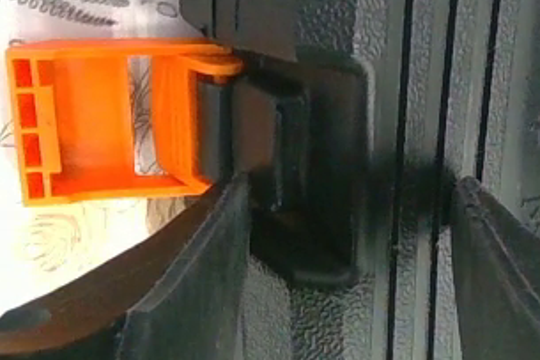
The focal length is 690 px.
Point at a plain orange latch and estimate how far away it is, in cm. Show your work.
Pixel: (71, 93)
Endpoints: (122, 40), (133, 196)
Size in pixels = √((133 - 122)² + (196 - 40)²) = 156 px
True size ≈ 3.6 cm
Depth = focal length · true size / size in pixels = 690 · 3.6 / 156 = 15.9 cm
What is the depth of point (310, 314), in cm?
13.7
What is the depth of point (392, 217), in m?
0.14
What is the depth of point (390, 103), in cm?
13.2
